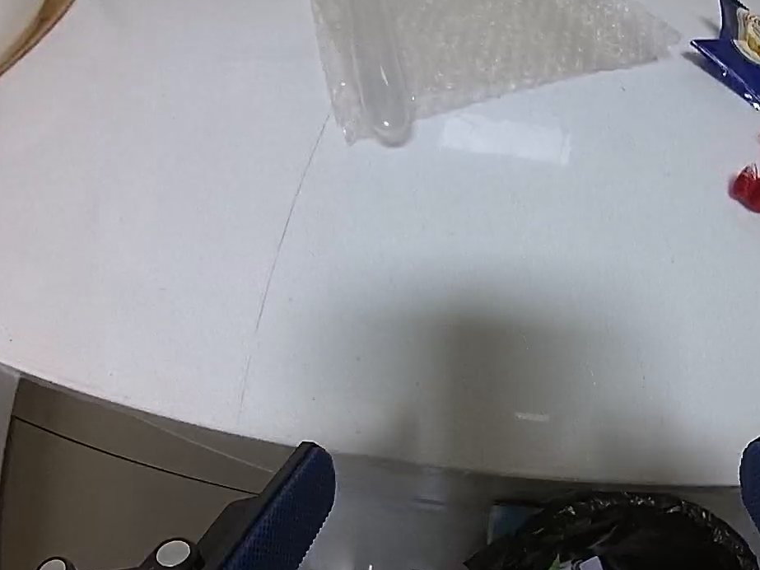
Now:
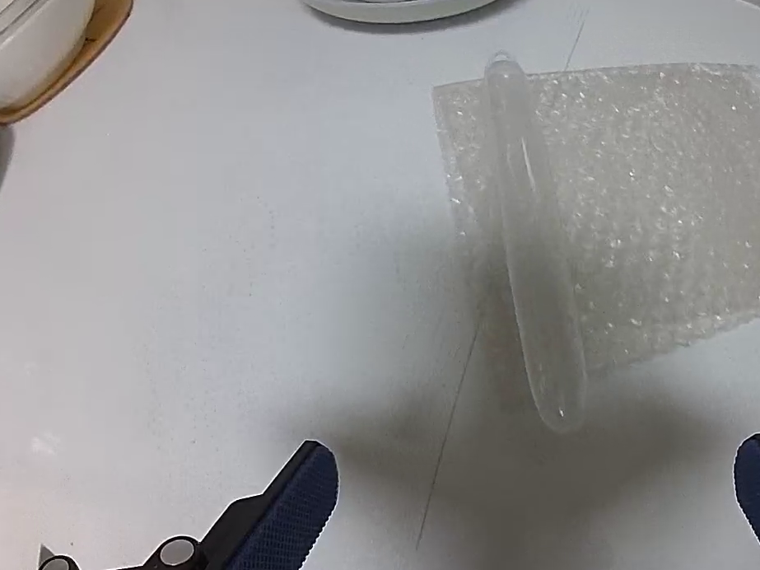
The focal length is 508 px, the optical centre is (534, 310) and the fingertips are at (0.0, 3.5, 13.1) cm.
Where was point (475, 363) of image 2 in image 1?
[331, 123]
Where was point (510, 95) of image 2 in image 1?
out of view
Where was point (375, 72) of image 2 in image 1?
out of view
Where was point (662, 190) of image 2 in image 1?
[481, 15]
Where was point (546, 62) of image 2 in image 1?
out of view
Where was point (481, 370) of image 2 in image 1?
[335, 125]
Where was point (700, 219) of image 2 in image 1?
[512, 29]
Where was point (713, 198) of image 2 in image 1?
[523, 17]
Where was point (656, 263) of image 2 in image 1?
[474, 55]
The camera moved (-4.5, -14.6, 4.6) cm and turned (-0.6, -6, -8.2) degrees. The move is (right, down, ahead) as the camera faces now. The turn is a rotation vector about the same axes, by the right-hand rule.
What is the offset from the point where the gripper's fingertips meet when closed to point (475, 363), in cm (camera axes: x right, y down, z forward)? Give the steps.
Match in image 1: (331, 123)
Lens distortion: too large to triangulate
Estimated depth ≈ 21.9 cm
Right of the camera = (x - centre x) * depth / focal length = (475 - 534) * 21.9 / 508 = -2.5 cm
Down from the camera = (y - centre y) * depth / focal length = (363 - 310) * 21.9 / 508 = 2.3 cm
From the fingertips = (right, down, depth) - fingertips = (-2.5, 2.3, 21.9) - (0.0, 3.5, 13.1) = (-2.5, -1.2, 8.8) cm
Between the fingers? no
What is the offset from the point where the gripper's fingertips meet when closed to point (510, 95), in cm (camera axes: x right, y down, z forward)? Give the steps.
Match in image 1: out of view, so can't triangulate
Estimated depth ≈ 28.2 cm
Right of the camera ≈ -1.5 cm
Down from the camera ≈ -12.7 cm
From the fingertips = (right, down, depth) - fingertips = (-1.5, -12.7, 28.2) - (0.0, 3.5, 13.1) = (-1.5, -16.2, 15.1) cm
Between the fingers? no
